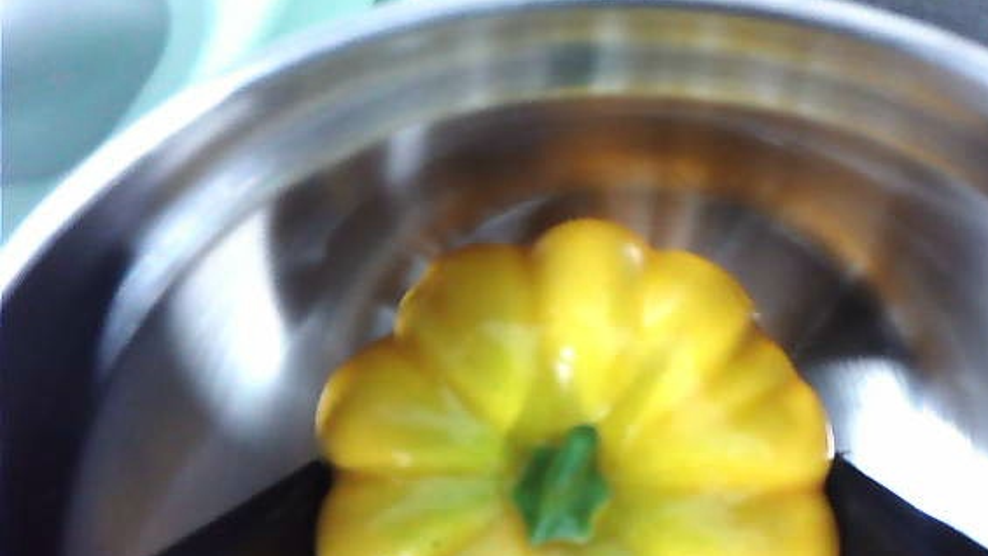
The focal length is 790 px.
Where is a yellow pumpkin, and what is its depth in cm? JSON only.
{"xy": [577, 458], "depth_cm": 10.2}
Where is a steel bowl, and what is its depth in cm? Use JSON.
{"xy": [577, 46], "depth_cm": 12.0}
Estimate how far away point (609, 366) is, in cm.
10.6
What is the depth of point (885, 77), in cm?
13.7
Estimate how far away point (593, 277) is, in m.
0.109
